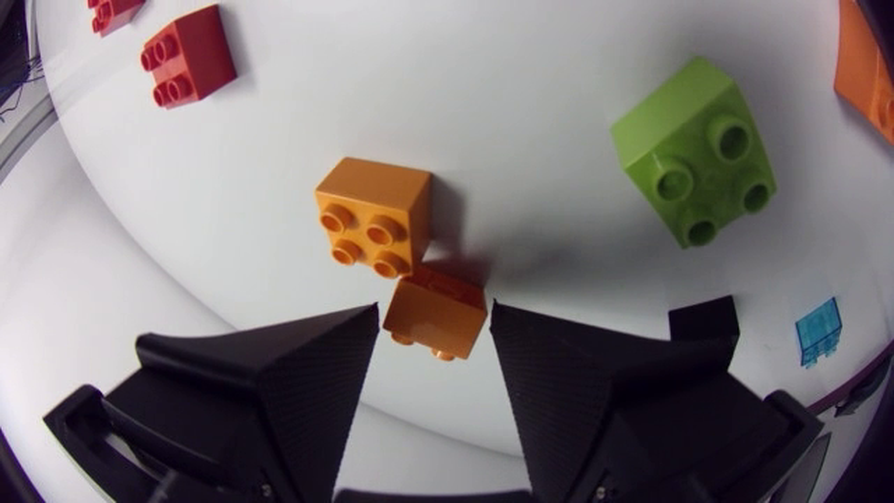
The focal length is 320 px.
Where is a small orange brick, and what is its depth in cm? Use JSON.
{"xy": [436, 320], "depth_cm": 12.3}
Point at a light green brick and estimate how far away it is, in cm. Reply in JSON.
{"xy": [694, 151], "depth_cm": 4.4}
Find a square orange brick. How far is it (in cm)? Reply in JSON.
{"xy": [373, 214], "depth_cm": 8.9}
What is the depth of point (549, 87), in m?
0.066
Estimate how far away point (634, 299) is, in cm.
10.4
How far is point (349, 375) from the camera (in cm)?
10.5
